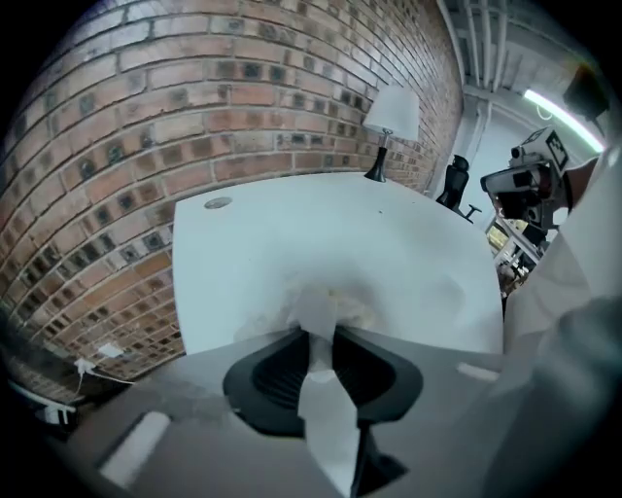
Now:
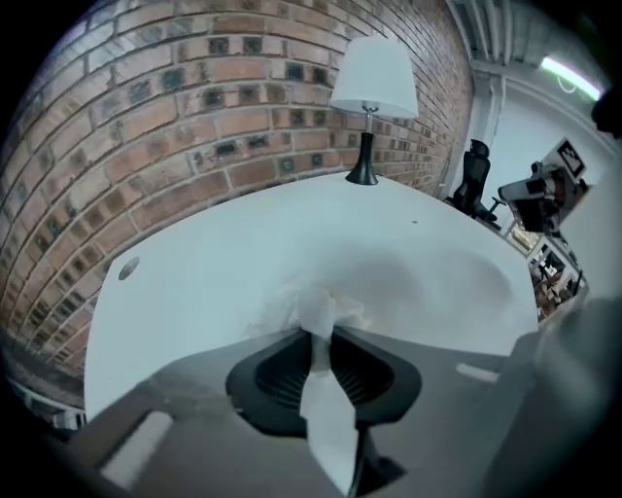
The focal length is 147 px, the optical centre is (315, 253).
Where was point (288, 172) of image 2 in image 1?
[328, 165]
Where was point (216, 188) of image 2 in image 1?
[284, 164]
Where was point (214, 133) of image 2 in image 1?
[294, 125]
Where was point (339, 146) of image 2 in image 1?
[360, 153]
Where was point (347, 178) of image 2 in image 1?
[365, 176]
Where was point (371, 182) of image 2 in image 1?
[382, 181]
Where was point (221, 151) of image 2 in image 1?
[295, 139]
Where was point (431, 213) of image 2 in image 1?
[421, 200]
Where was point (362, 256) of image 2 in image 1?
[393, 209]
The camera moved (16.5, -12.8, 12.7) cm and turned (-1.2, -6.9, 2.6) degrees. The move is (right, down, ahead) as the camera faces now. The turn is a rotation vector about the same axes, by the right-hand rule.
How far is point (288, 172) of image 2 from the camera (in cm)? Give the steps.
In image 1: (328, 165)
Lens distortion: too large to triangulate
Depth ~ 36.4 cm
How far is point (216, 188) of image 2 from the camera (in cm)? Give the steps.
In image 1: (284, 164)
Lens distortion: too large to triangulate
Depth ~ 27.8 cm
